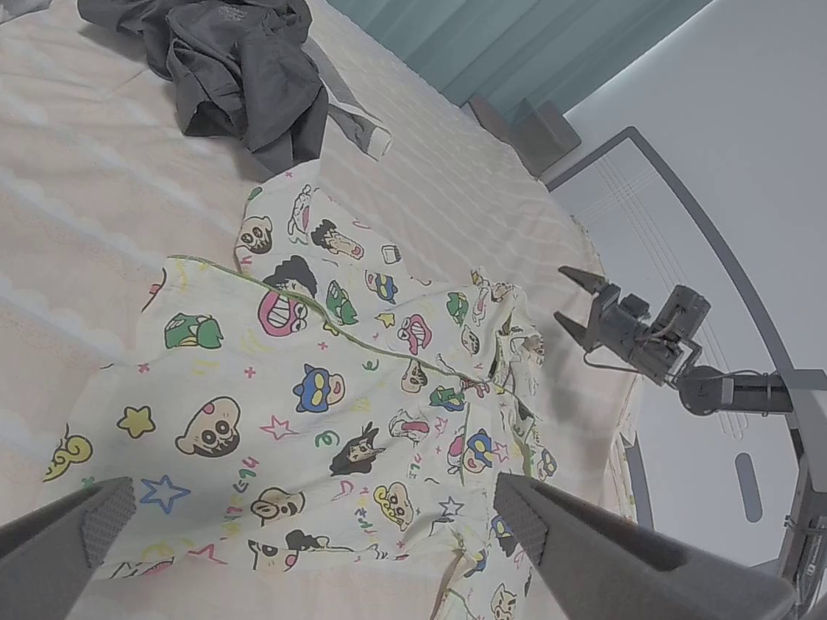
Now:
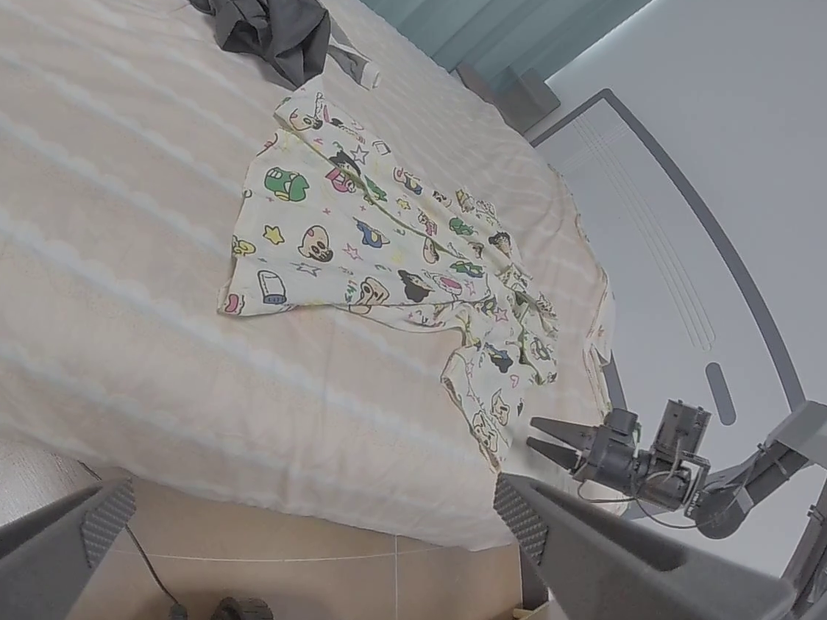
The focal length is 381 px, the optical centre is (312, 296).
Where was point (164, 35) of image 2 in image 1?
[101, 128]
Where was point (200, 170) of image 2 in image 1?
[137, 369]
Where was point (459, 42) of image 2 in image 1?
[472, 74]
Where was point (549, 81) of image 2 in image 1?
[568, 115]
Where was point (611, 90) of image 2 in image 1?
[637, 128]
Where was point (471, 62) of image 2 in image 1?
[484, 94]
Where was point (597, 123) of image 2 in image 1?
[622, 166]
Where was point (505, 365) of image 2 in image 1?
hidden
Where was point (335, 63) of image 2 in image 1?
[337, 130]
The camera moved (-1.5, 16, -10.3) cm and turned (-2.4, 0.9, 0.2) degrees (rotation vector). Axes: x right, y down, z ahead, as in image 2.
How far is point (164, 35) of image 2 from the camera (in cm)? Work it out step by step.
Match in image 1: (101, 128)
Lens distortion: too large to triangulate
Estimated depth ≈ 40.6 cm
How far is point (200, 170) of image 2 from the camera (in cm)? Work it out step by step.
Match in image 1: (137, 369)
Lens distortion: too large to triangulate
Estimated depth ≈ 34.6 cm
